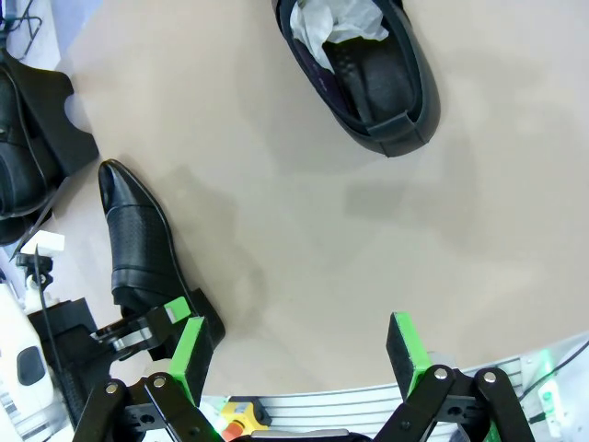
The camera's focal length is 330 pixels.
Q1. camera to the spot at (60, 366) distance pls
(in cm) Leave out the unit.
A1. 21.4

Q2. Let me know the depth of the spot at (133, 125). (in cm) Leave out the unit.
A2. 36.8

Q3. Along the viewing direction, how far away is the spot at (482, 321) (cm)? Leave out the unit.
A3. 27.9

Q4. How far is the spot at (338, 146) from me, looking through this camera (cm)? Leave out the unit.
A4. 28.6

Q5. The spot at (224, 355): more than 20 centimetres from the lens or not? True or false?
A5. true

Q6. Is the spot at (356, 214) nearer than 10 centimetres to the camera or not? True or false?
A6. false

